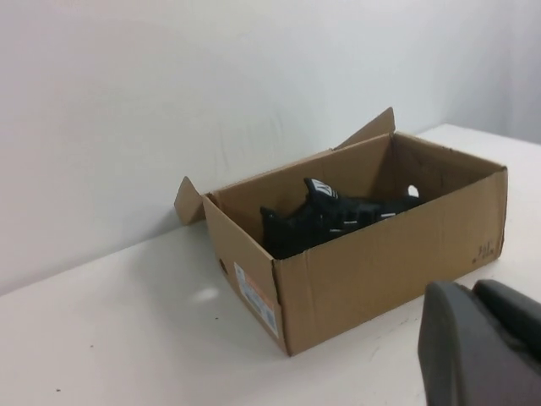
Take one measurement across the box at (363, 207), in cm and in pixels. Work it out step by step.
Actual size ≈ 35.5 cm
Opposite edges: (225, 273), (474, 156)
Size in the image = sqrt((474 - 225)^2 + (273 - 156)^2) = 275 px
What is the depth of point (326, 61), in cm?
92.9
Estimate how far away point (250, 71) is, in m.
0.86
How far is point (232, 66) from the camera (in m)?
0.84
